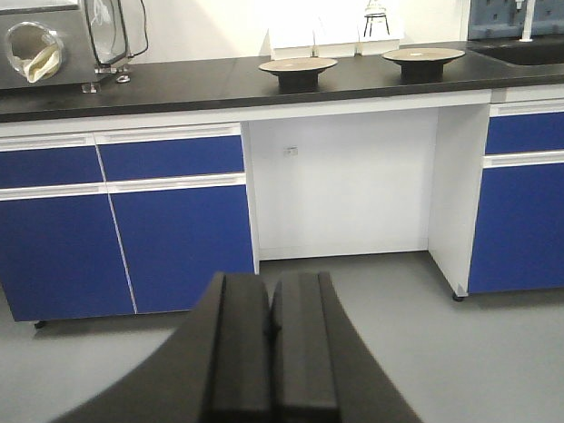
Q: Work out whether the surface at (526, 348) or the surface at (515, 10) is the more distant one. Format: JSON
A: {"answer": "surface at (515, 10)"}
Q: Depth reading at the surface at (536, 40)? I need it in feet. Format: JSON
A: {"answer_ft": 5.4}
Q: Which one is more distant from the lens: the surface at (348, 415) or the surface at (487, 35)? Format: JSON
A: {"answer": "surface at (487, 35)"}
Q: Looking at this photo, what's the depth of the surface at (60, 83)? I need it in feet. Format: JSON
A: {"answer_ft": 4.2}
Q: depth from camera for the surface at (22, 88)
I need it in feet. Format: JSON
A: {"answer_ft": 4.4}
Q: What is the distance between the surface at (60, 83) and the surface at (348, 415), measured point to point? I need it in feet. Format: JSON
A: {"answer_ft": 4.7}
